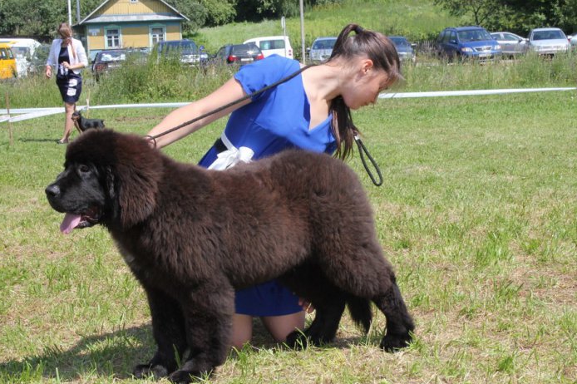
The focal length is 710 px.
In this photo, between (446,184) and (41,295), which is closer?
(41,295)

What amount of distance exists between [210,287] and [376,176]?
5.72m

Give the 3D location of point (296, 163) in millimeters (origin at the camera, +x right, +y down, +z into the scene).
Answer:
(40, -143, 3525)

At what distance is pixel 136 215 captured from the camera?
3057mm

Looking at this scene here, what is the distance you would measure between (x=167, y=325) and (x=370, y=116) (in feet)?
42.8

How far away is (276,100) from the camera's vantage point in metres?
3.90

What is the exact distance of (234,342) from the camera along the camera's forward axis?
159 inches

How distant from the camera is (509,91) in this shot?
1676 cm

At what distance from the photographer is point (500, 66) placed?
20.4 m

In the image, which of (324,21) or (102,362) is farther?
(324,21)

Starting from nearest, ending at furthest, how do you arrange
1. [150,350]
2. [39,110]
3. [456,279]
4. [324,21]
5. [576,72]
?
1. [150,350]
2. [456,279]
3. [39,110]
4. [576,72]
5. [324,21]

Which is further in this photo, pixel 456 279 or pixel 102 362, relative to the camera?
pixel 456 279

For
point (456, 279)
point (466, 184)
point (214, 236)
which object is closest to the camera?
point (214, 236)

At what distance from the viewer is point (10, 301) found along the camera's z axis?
15.6ft

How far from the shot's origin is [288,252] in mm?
3388

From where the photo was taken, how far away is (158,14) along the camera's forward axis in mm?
65127

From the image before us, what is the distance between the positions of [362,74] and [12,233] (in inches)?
154

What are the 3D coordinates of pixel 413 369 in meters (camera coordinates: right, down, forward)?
(0.61, 0.86, 3.42)

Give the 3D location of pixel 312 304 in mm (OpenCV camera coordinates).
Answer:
(133, 633, 3978)

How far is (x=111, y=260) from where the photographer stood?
5586 millimetres

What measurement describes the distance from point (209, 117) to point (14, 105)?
57.8 ft

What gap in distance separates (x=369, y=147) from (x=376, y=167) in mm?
7124

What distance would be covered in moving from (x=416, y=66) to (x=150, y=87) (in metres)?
7.89
